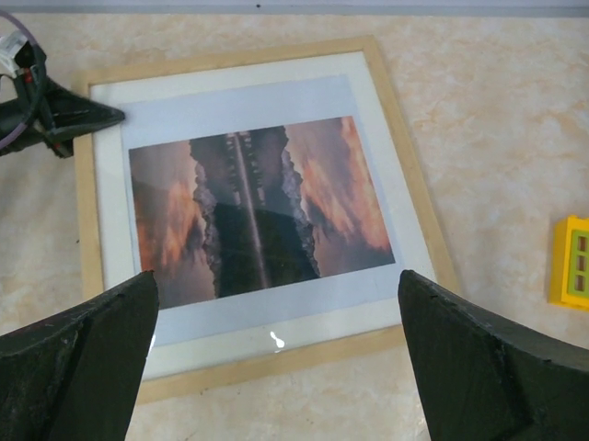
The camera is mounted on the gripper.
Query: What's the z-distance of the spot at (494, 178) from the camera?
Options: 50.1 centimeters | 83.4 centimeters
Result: 50.1 centimeters
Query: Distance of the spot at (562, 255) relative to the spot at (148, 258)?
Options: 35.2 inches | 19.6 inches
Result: 19.6 inches
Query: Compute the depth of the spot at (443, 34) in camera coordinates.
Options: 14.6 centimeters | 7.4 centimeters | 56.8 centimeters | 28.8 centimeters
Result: 56.8 centimeters
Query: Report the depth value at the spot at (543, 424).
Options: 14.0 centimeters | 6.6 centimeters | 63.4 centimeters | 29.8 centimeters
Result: 6.6 centimeters
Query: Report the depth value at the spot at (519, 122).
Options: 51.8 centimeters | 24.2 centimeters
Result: 51.8 centimeters
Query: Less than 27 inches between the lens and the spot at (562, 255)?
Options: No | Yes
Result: Yes
